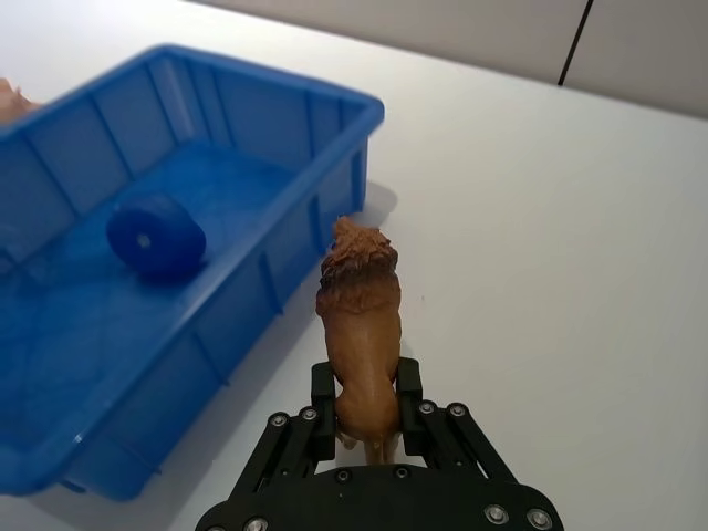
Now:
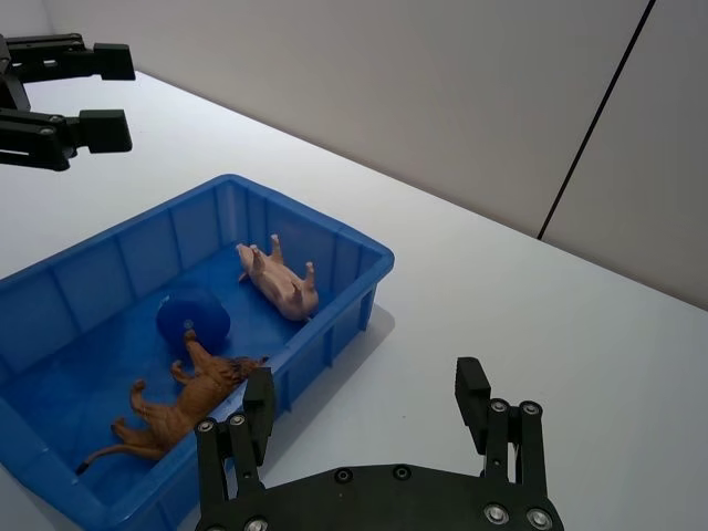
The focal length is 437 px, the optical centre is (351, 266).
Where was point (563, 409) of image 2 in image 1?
[618, 267]
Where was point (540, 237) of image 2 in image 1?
[561, 82]
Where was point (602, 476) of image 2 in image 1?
[678, 335]
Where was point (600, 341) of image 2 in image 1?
[650, 185]
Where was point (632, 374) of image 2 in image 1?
[696, 216]
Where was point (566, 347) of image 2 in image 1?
[611, 198]
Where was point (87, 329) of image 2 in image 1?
[22, 258]
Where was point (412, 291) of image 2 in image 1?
[414, 162]
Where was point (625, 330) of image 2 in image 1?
[680, 169]
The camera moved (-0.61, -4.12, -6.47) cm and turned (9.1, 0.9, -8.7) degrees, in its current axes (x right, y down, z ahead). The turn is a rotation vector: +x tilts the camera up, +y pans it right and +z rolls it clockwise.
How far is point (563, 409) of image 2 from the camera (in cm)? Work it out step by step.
In image 1: (618, 267)
Lens distortion: small
Without the rotation = (618, 267) rotated by (-9.1, -0.9, 8.7) degrees = (605, 377)
Shift in x = 605 - 563 = 42 px
Pixels from centre = 605 - 351 = 254 px
Depth = (focal length * move right - pixels from centre * move ahead) / shift = (437 * (-0.61) - 254 * (-6.47)) / 42 = (-266.57 - (-1643.38)) / 42 = 1376.81 / 42 = 32.8 cm
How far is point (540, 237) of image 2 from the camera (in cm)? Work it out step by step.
In image 1: (561, 82)
Lens distortion: small
Without the rotation = (561, 82) rotated by (-9.1, -0.9, 8.7) degrees = (562, 191)
Shift in y = 191 - 237 = -46 px
Pixels from centre = 191 - 266 = -75 px
Depth = (focal length * move down - pixels from centre * move ahead) / shift = (437 * (-4.12) - (-75) * (-6.47)) / (-46) = (-1800.44 - 485.25) / (-46) = -2285.69 / (-46) = 49.7 cm
